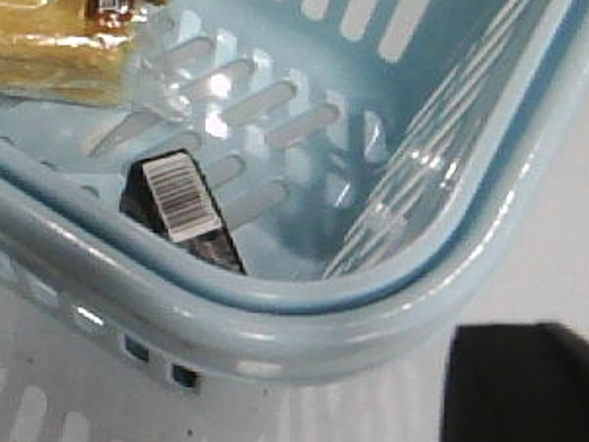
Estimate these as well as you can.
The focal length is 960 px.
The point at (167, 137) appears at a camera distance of 41.7 cm.
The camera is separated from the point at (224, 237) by 34.4 cm.
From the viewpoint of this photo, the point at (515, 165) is 22.5 cm away.
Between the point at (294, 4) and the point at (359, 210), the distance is 9.5 cm.
